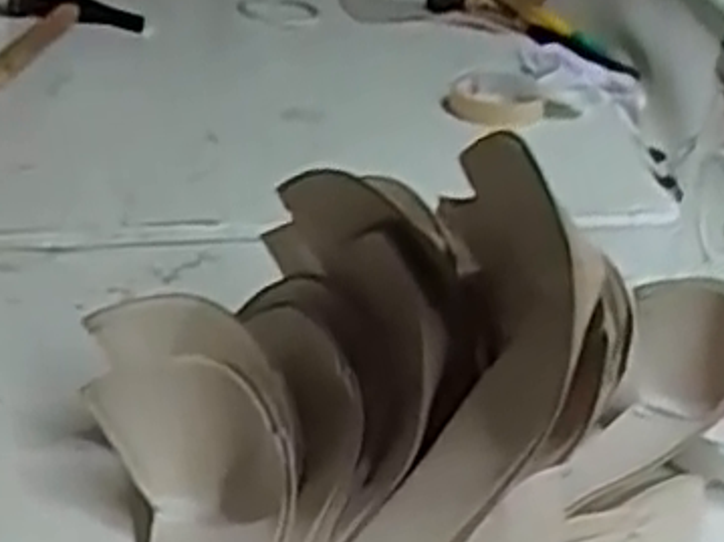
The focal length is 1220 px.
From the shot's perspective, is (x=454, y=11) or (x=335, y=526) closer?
(x=335, y=526)

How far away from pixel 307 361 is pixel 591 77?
636 mm

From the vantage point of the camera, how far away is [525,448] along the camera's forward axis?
21.73 inches

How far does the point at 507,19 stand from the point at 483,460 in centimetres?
96.8

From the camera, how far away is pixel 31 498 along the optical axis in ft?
2.056

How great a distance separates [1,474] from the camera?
2.104 feet

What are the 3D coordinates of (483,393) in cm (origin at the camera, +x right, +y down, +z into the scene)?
(5.9, 6.0, 59.4)

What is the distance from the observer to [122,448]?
0.656m

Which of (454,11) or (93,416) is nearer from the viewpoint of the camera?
(93,416)

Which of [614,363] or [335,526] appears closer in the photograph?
[335,526]

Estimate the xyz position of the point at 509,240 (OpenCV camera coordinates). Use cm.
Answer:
(7.9, -1.6, 66.0)

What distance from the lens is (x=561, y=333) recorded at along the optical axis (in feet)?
1.868

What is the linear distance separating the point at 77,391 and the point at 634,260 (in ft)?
1.479

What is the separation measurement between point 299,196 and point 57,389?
16.8 centimetres

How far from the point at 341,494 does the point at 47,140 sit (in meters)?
0.550

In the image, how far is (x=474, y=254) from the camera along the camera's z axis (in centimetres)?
69.3

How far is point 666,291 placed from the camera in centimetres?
73.4

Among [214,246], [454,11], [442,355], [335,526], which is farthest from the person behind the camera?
[454,11]

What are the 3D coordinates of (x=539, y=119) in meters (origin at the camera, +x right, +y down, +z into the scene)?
(0.165, -0.139, 1.155)

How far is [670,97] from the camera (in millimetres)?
1316

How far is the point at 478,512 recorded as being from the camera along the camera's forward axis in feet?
1.783

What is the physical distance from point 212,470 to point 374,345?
0.129m

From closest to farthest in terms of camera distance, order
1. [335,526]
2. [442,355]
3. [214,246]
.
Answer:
[335,526]
[442,355]
[214,246]
